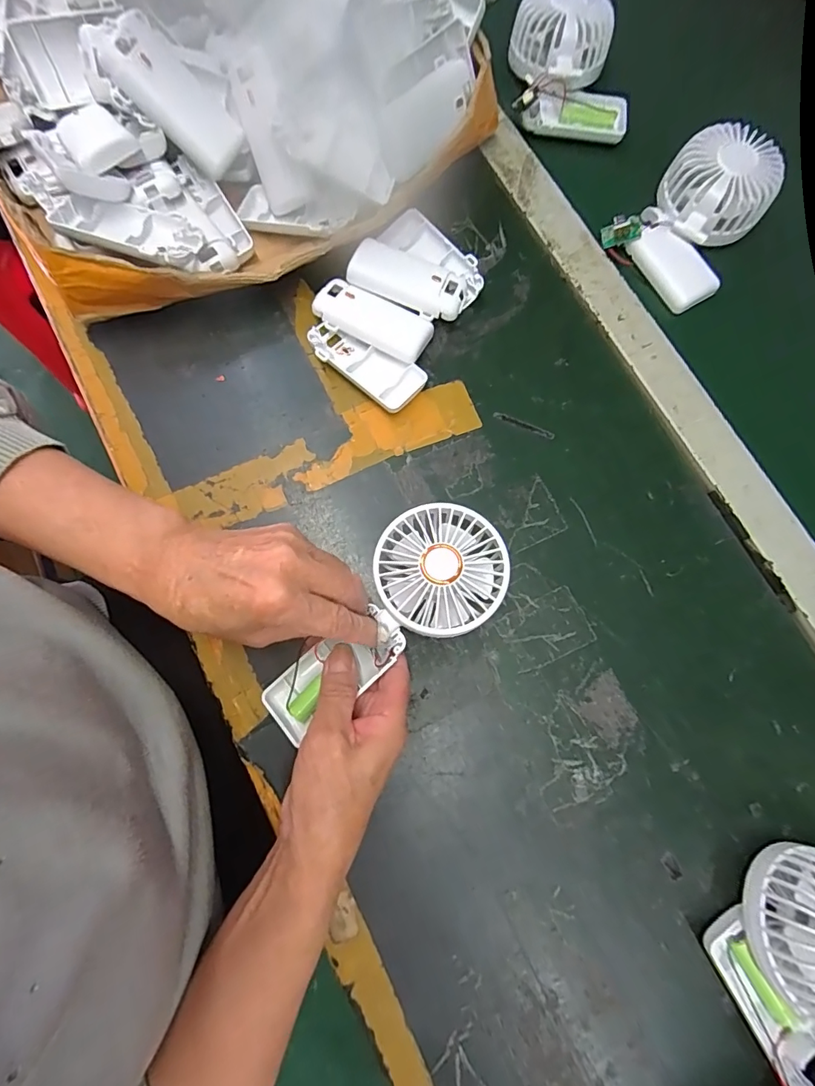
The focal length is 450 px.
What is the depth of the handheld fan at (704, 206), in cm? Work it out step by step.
Opposite edges: (775, 142), (643, 277)
True size ≈ 15.8 cm
Size in the image = √((775 - 643)² + (277 - 142)²) = 189 px
Distance from the camera = focal length × true size / size in the image = 450 × 15.8 / 189 = 37.6 cm
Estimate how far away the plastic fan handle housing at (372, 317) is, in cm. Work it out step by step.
Opposite edges: (318, 292), (426, 346)
True size ≈ 9.7 cm
Size in the image = √((426 - 318)² + (346 - 292)²) = 121 px
Distance from the camera = focal length × true size / size in the image = 450 × 9.7 / 121 = 36.1 cm
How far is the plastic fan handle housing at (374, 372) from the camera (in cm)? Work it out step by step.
Opposite edges: (313, 325), (412, 399)
True size ≈ 9.9 cm
Size in the image = √((412 - 313)² + (399 - 325)²) = 124 px
Distance from the camera = focal length × true size / size in the image = 450 × 9.9 / 124 = 35.9 cm
